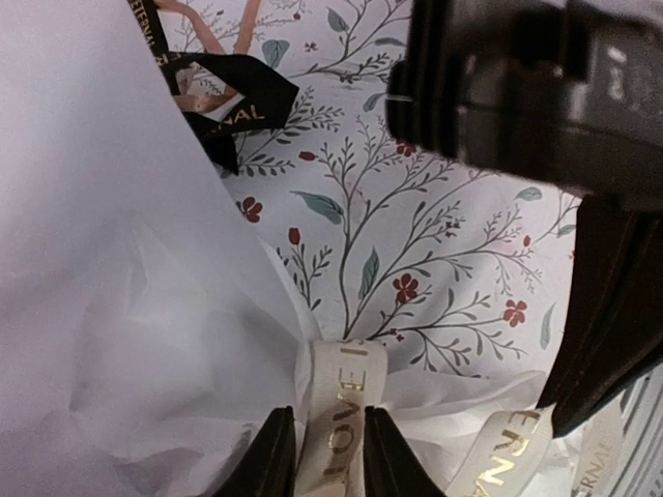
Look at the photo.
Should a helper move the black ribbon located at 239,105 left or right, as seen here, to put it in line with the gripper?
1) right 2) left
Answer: 1) right
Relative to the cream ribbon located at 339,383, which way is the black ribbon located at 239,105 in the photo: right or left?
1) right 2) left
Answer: 2) left
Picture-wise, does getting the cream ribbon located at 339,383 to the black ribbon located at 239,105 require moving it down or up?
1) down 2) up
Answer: 2) up
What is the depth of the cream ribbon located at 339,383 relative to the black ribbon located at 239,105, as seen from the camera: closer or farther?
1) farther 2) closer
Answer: 2) closer
